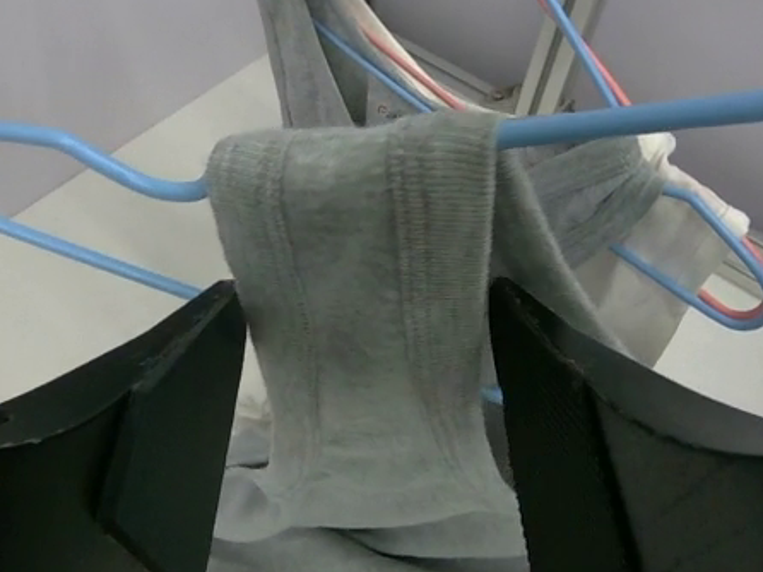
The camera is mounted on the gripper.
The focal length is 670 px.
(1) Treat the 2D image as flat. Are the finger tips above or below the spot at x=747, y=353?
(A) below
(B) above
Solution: B
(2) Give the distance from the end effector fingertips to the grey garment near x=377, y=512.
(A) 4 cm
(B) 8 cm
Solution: B
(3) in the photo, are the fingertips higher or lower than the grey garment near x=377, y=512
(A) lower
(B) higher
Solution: B
